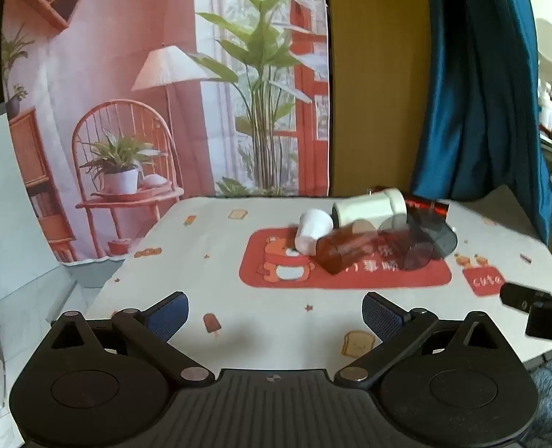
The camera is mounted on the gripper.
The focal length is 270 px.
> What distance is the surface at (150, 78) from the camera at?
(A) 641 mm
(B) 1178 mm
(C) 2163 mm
A
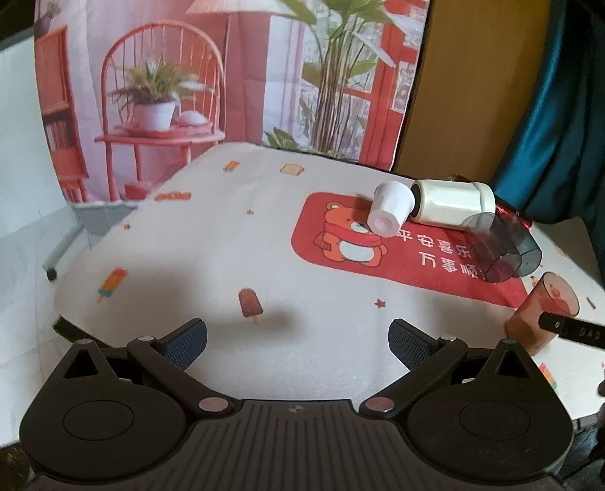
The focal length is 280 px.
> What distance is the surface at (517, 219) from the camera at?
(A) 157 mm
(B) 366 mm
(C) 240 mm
B
